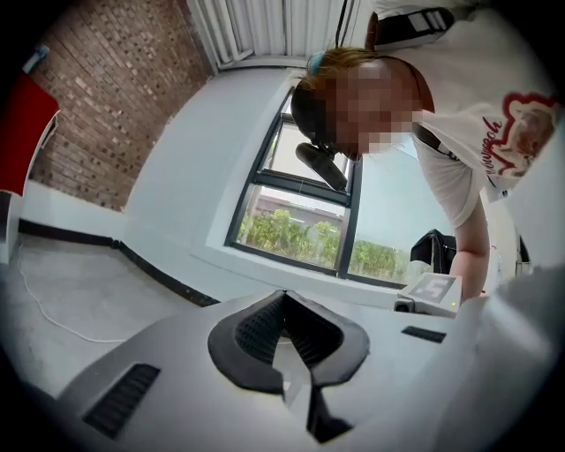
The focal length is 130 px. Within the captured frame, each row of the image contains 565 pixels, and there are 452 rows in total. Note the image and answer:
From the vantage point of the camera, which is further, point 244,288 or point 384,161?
point 384,161

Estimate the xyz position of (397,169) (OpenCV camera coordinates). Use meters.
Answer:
(1.327, -0.655, 1.232)

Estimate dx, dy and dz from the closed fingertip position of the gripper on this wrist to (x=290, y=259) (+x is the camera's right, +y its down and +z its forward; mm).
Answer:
(33, 218, 877)

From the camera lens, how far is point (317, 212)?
3.798 ft

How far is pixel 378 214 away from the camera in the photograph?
1.13 meters

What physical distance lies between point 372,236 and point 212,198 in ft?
4.39

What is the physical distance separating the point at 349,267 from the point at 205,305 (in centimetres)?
109.1

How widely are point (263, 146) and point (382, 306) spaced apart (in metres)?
1.60

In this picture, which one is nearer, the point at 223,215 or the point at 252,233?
the point at 223,215

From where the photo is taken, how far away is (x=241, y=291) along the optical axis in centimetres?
68.1

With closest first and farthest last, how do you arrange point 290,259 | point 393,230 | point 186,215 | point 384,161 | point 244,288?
point 244,288 < point 186,215 < point 290,259 < point 393,230 < point 384,161

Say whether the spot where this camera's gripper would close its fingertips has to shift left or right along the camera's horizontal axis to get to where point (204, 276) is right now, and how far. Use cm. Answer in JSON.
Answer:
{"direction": "left", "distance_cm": 49.4}

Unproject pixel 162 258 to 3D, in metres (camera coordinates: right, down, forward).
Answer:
(-0.857, 0.238, 0.722)

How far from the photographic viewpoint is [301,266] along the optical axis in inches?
38.20

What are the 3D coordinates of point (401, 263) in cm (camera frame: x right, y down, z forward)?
(114.7, 39.0, 104.7)

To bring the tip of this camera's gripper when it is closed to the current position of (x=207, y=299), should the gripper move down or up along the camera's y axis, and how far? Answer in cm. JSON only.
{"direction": "down", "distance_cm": 40.0}

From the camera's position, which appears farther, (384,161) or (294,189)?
(384,161)

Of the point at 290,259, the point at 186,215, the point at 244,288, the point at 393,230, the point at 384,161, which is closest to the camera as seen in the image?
the point at 244,288

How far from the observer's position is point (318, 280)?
685mm

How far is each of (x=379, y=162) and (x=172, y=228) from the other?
6.671ft

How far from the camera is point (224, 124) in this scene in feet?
3.08

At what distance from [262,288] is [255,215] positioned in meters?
0.67

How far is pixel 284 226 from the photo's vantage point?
45.23 inches

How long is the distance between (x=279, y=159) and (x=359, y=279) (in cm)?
136.5

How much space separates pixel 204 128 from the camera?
944 mm

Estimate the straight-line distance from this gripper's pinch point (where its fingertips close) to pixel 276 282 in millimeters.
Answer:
637

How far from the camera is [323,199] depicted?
1125 millimetres
